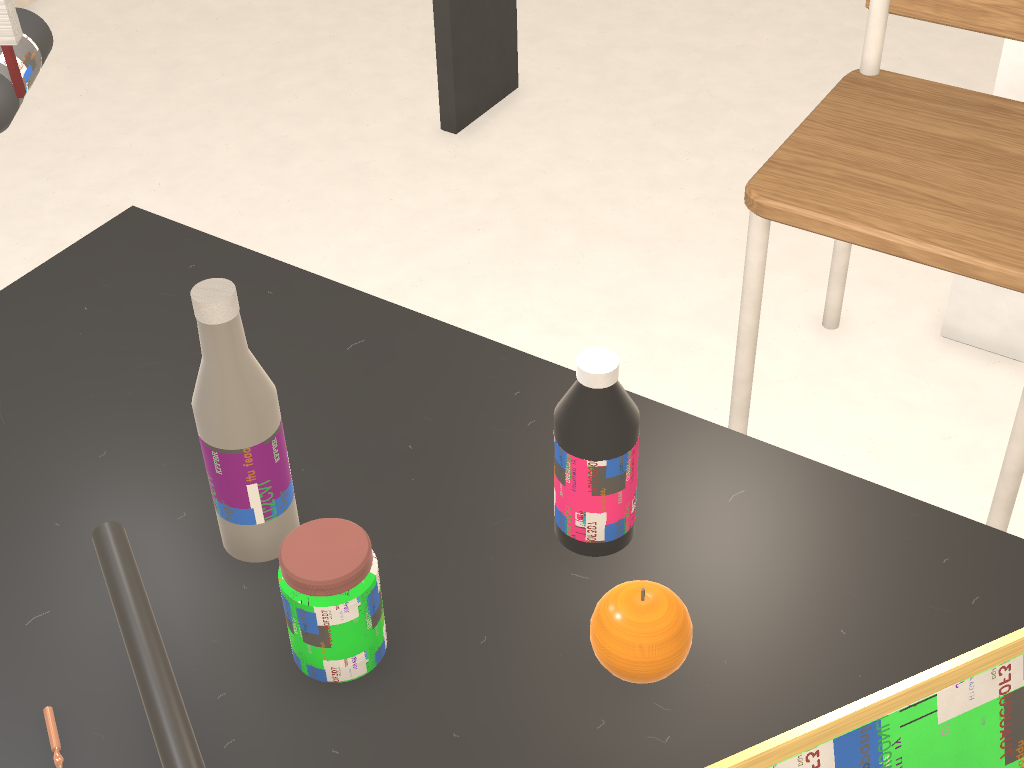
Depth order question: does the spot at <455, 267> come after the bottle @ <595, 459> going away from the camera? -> yes
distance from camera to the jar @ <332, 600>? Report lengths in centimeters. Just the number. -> 89.5
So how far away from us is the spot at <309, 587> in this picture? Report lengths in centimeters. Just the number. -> 88.7
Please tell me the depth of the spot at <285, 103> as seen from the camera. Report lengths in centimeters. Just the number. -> 293.6
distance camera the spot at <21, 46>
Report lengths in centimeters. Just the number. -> 133.0
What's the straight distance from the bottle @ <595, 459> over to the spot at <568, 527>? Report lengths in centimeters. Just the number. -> 7.8
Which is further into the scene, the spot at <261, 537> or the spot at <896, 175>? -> spot at <896, 175>
